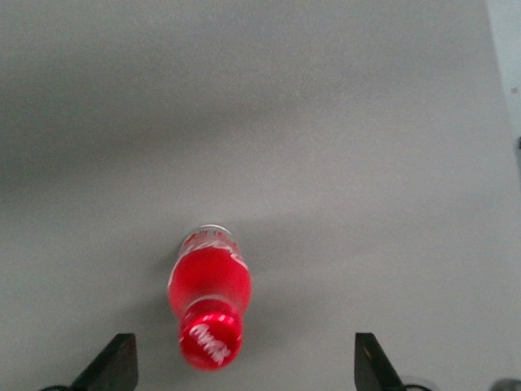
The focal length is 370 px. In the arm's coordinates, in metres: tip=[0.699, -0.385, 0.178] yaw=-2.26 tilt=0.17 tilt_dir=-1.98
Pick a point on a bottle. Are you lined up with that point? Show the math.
Bottle: at (210, 281)
Spot straight below the gripper: (239, 331)
Offset right in the image ≈ -0.012 m
Offset up in the image ≈ 0.011 m
Image right, in the arm's axes = (cos(yaw), sin(yaw)) = (cos(-2.26), sin(-2.26)) = (-0.636, -0.772)
Image up, in the arm's axes = (-sin(yaw), cos(yaw)) = (0.772, -0.636)
Move = offset right × image right + offset up × image up = -0.012 × (-0.636, -0.772) + 0.011 × (0.772, -0.636) = (0.016, 0.002) m
New position = tip + move = (0.699, -0.385) + (0.016, 0.002) = (0.715, -0.383) m
Length of the move = √(0.016² + 0.002²) = 0.016 m
Lined up (within 0.02 m)? 0.016 < 0.02, so yes
